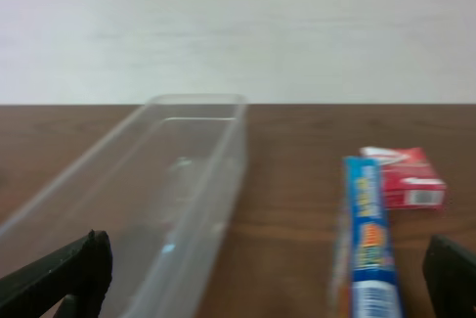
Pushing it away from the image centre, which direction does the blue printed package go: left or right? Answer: right
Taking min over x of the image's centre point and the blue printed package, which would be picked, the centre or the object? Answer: the centre
